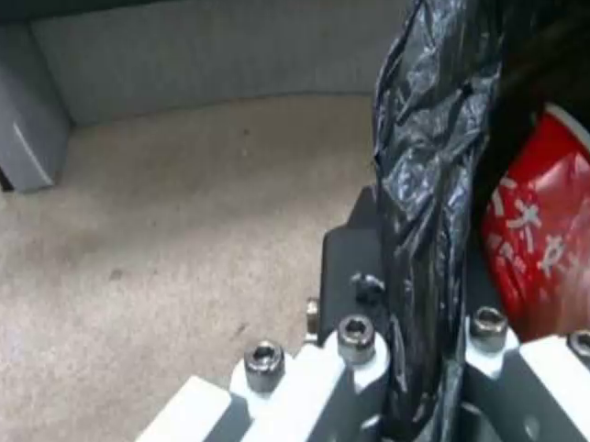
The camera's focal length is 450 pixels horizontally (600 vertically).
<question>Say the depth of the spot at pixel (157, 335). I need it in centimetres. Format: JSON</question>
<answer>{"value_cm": 48.8}</answer>
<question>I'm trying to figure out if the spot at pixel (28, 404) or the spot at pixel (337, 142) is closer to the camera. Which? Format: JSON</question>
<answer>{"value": "spot at pixel (28, 404)"}</answer>
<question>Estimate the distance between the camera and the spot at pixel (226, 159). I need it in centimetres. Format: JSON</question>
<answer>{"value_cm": 65.0}</answer>
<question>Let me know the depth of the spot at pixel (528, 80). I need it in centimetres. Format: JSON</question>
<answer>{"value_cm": 18.4}</answer>
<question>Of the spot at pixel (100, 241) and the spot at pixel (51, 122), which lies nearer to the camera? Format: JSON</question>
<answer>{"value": "spot at pixel (100, 241)"}</answer>
